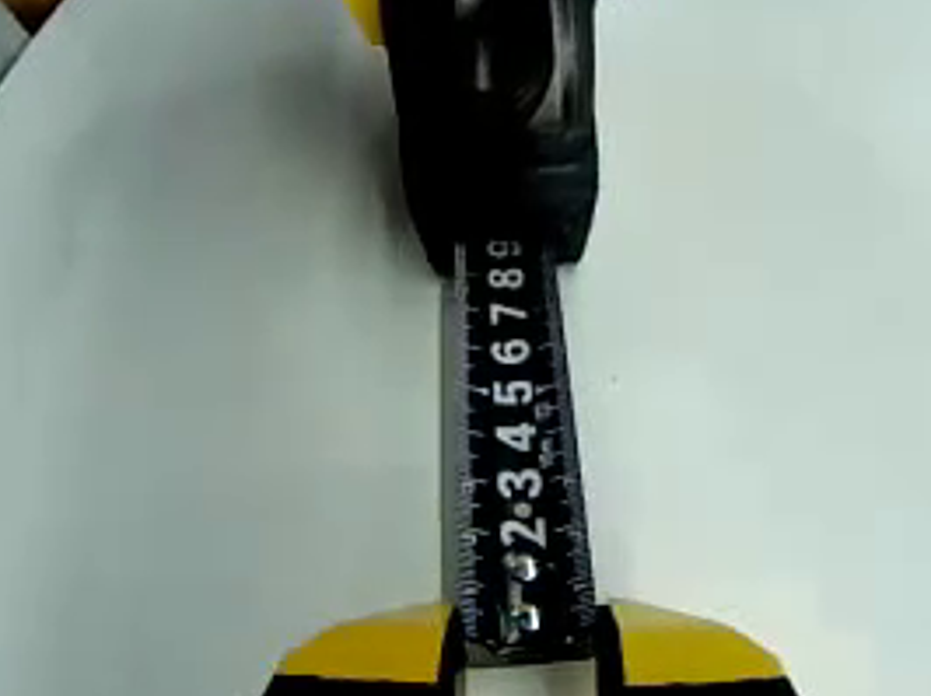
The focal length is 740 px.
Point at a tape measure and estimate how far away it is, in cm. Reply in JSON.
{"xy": [526, 599], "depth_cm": 11.4}
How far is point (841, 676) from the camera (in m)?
0.114
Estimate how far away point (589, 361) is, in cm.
16.5
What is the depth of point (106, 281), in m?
0.188
